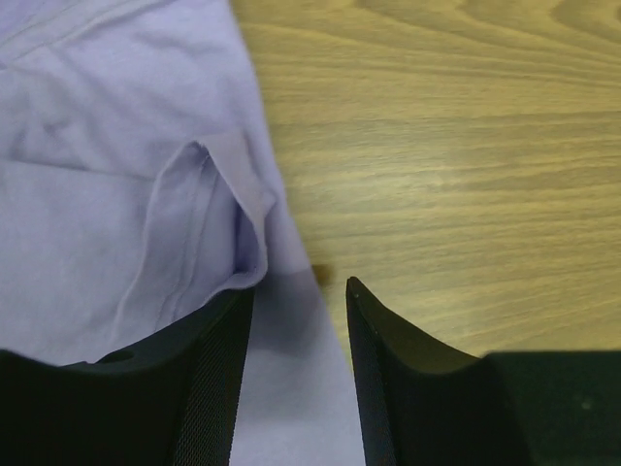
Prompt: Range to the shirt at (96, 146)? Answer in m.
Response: The shirt at (96, 146) is at a depth of 0.128 m.

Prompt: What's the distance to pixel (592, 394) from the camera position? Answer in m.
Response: Along the camera's viewing axis, pixel (592, 394) is 0.032 m out.

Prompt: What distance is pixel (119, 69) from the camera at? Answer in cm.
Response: The distance from the camera to pixel (119, 69) is 12.5 cm.

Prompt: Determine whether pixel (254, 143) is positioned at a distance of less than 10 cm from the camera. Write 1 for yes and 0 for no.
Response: 0

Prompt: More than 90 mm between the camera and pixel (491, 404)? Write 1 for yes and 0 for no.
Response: 0

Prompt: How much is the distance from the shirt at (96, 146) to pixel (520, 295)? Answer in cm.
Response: distance from the shirt at (96, 146) to pixel (520, 295) is roughly 19.5 cm

